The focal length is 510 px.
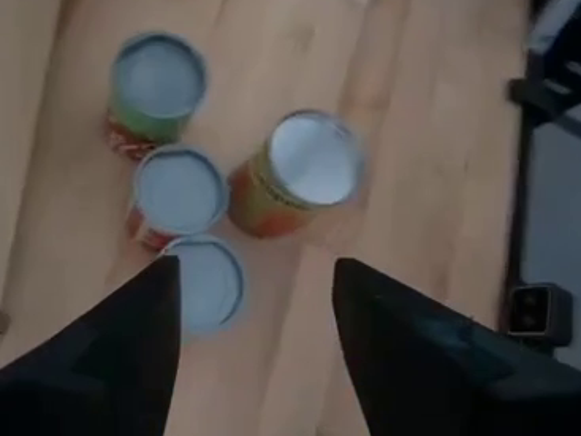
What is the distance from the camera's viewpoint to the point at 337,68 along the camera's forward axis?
1.627ft

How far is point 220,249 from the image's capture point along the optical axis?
342 mm

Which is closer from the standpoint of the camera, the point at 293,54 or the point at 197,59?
the point at 197,59

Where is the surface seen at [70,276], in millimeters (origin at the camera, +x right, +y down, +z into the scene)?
(-155, 41, 344)

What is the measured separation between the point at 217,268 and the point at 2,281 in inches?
5.26

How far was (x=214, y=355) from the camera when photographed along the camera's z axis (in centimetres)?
37.4

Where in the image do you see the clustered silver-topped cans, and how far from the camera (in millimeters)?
(178, 192), 342 millimeters

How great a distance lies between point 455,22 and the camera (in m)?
0.58

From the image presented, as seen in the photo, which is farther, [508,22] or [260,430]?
[508,22]

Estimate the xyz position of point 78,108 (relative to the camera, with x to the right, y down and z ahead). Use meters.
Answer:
(-0.165, -0.085, 0.377)

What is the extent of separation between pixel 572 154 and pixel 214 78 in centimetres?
182.7

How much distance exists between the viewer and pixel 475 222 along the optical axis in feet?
1.68

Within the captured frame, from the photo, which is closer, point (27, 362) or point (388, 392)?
point (27, 362)

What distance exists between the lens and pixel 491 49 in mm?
593

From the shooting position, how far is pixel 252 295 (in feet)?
1.31

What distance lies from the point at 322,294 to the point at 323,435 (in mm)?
105

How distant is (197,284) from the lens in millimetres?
332

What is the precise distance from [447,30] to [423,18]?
1.20 inches
